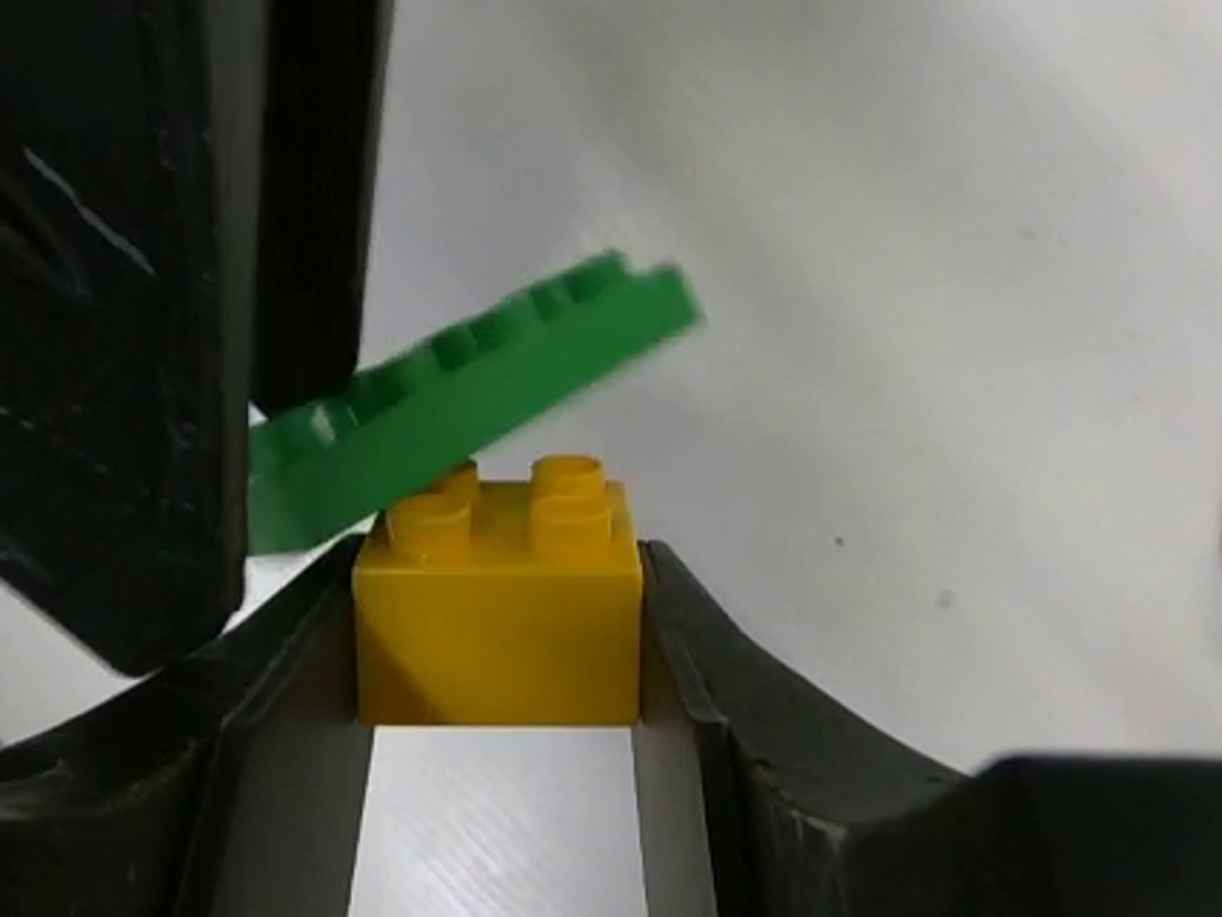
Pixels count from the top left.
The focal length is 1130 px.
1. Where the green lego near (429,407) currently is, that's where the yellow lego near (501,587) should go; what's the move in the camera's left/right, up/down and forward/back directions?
Left by 0.3 inches, up by 0.7 inches, forward by 0.3 inches.
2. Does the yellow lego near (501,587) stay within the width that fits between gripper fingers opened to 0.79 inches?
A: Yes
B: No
B
